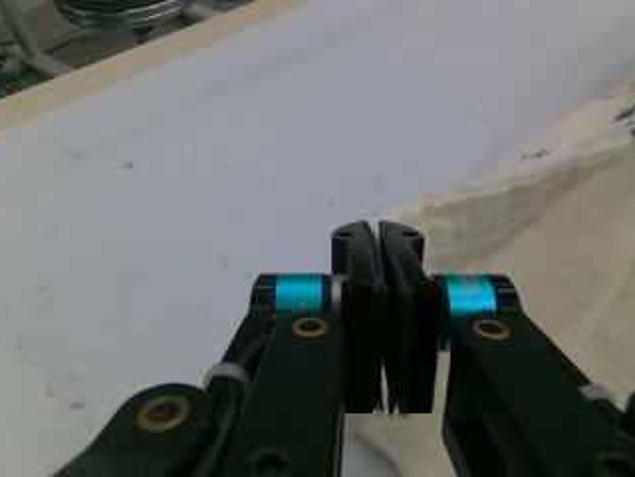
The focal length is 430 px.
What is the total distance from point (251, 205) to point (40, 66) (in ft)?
5.308

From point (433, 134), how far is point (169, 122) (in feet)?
0.575

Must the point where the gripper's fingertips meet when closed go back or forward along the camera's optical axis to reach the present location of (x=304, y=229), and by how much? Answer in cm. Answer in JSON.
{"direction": "forward", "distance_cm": 11.5}

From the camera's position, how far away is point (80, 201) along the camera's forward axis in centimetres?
24.8

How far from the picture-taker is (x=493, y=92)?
0.995 feet

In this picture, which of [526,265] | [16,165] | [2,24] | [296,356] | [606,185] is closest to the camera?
[296,356]

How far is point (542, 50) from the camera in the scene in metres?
0.339

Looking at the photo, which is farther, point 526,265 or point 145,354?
point 526,265

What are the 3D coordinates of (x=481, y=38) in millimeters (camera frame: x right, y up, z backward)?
(136, 166, -352)

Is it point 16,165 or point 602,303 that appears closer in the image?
point 602,303

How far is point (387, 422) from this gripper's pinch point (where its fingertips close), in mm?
84

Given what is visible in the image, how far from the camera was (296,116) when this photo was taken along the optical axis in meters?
0.291

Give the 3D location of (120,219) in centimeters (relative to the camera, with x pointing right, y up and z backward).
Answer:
(-10.7, 1.0, -23.8)

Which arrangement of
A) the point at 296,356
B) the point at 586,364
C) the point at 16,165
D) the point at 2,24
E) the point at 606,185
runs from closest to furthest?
the point at 296,356
the point at 586,364
the point at 606,185
the point at 16,165
the point at 2,24

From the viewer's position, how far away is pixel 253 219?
0.234 metres

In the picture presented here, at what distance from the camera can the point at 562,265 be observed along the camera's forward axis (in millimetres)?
208

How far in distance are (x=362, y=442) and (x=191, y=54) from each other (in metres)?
0.315

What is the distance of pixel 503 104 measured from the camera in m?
0.294

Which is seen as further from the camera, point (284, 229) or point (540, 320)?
point (284, 229)

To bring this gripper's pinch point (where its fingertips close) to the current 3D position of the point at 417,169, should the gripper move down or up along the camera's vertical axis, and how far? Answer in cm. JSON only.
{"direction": "up", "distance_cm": 4.8}

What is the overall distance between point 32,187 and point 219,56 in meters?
0.170

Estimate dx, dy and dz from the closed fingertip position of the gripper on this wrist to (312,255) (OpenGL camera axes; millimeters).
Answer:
(-16, -1, -104)

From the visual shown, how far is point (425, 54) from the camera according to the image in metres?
0.339

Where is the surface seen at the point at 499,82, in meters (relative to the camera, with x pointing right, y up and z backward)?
(0.133, 0.114, -0.310)

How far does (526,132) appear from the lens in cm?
27.4

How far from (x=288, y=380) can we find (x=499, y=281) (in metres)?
0.048

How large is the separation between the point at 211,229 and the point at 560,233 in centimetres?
18.4
